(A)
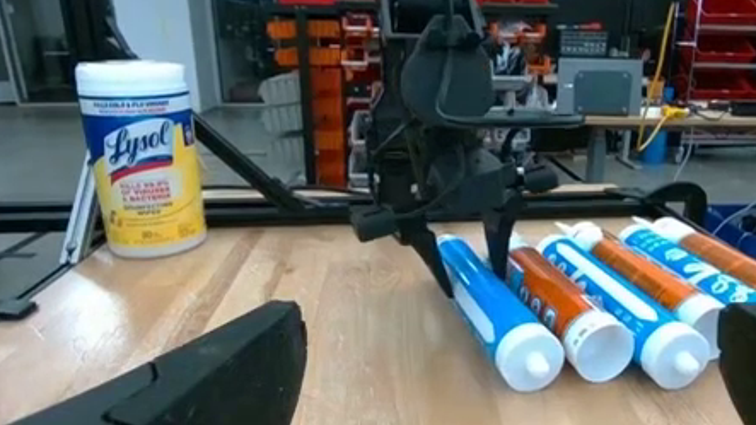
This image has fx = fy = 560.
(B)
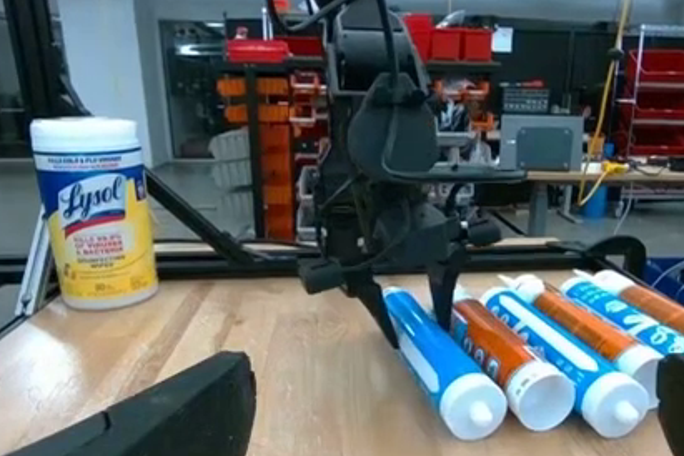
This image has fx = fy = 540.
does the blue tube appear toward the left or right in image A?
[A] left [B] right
B
